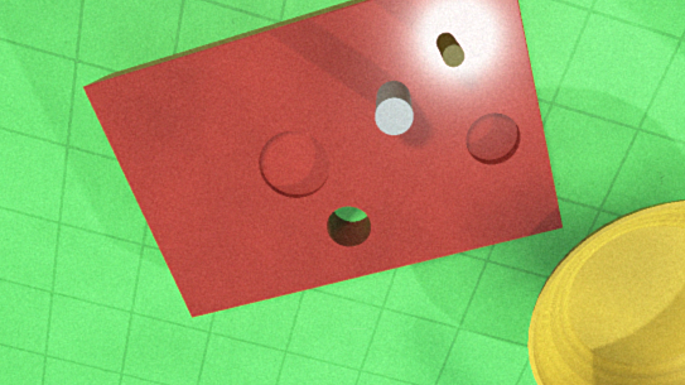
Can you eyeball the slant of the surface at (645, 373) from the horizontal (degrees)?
41
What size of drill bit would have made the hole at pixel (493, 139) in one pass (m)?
0.022
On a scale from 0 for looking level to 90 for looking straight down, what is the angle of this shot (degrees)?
67
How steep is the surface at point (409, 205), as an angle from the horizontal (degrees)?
0
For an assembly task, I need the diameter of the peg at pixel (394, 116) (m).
0.013
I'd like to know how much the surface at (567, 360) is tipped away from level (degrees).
45
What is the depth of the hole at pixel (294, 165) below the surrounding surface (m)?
0.004
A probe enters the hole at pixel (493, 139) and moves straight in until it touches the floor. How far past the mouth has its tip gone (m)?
0.006
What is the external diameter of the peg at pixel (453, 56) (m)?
0.007
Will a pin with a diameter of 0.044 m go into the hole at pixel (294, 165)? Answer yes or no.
No.
